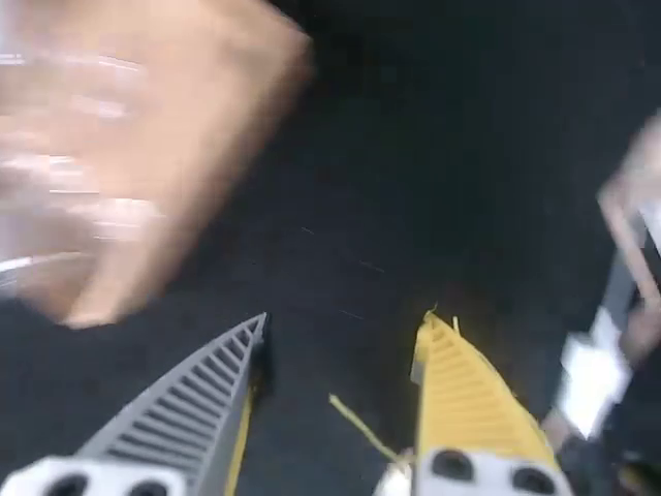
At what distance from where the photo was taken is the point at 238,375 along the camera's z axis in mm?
104

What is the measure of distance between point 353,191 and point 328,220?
21mm

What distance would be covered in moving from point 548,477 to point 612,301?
20.0cm

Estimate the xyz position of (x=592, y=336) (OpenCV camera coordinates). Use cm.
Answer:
(13.9, 4.8, 24.1)

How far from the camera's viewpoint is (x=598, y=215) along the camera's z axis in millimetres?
236

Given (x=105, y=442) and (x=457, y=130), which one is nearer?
(x=105, y=442)

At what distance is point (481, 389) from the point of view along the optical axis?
97 millimetres

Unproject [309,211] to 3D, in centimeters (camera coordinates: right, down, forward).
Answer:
(-0.6, -1.7, 26.0)

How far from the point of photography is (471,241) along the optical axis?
24.7 cm

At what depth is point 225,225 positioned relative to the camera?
0.877 ft

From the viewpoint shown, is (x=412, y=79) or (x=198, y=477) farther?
(x=412, y=79)

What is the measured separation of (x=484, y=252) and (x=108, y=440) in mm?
208

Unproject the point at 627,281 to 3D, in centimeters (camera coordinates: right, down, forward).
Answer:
(15.4, 1.9, 23.6)

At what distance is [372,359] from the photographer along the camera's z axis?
0.26m

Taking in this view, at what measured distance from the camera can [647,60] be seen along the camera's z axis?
0.750 feet

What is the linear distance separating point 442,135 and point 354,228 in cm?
6.6

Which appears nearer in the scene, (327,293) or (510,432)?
(510,432)

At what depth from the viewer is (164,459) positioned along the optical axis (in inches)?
3.11

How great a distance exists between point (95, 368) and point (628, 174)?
1.032ft

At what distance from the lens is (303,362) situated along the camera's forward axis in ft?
0.88

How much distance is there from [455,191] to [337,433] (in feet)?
0.49
